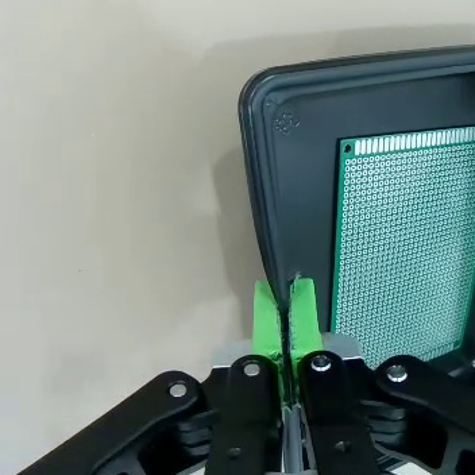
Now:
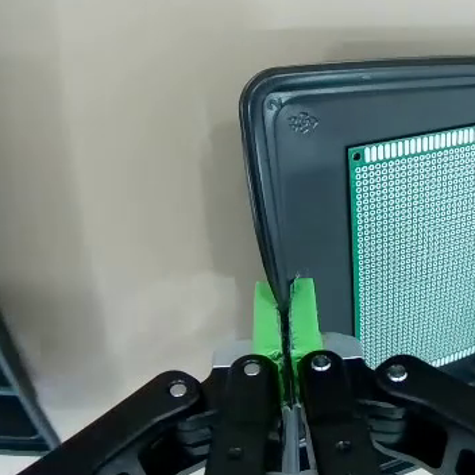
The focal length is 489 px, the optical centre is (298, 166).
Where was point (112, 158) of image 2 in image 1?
out of view
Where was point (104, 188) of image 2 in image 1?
out of view
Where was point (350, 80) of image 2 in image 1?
moved
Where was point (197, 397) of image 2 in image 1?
on the gripper
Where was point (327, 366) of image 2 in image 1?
on the gripper
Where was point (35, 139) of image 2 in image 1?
out of view
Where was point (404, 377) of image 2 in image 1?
on the gripper
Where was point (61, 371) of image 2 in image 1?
out of view
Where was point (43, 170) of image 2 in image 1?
out of view
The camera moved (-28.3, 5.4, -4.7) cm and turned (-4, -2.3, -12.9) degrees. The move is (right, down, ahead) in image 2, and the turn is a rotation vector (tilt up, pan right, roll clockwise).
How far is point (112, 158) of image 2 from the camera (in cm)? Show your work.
In image 1: out of view, so can't triangulate
Depth ≈ 14.9 cm
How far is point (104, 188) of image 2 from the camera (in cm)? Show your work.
In image 1: out of view, so can't triangulate
Depth ≈ 15.3 cm
